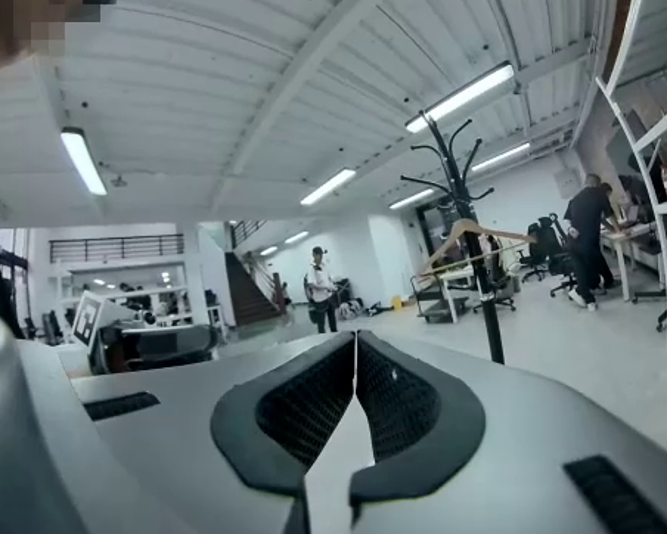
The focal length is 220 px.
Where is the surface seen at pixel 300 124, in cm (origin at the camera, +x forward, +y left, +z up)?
(218.7, 40.7, 159.6)

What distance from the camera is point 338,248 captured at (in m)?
5.577

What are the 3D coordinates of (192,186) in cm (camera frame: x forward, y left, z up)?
(306.5, 225.4, 118.2)

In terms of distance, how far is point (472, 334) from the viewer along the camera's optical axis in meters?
2.527

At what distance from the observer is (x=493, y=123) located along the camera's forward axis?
2.576 m

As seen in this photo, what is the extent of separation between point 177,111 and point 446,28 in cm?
253.8

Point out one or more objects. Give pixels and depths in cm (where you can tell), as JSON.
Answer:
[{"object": "hanger", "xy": [468, 236]}, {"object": "rack", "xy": [484, 291], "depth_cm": 73.2}]

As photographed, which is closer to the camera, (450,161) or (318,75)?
(450,161)

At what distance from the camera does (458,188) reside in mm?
726

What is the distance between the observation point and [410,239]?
17.374ft

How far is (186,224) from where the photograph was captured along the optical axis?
12.058ft

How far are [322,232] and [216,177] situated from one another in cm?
319.7

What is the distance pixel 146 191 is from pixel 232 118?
6.971 feet

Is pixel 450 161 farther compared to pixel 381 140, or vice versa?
pixel 381 140

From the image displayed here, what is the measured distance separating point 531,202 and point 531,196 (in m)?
0.141

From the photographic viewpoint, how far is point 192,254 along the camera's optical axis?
367.6cm

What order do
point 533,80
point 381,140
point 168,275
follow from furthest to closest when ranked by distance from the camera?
1. point 168,275
2. point 381,140
3. point 533,80

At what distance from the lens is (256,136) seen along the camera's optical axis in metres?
1.964
